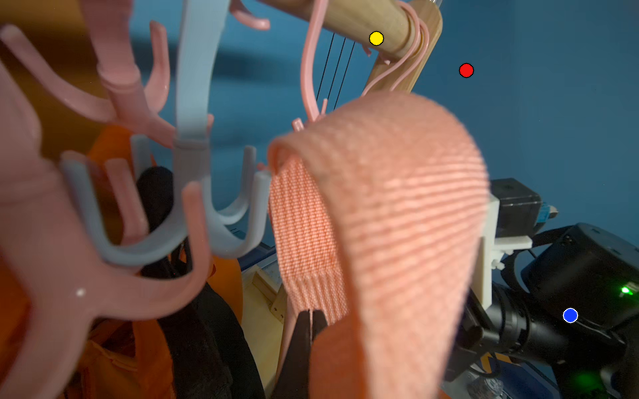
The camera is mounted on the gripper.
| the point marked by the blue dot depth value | 17.3 cm |
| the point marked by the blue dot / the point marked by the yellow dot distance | 24.2 cm |
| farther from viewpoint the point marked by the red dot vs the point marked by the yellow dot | the point marked by the red dot |
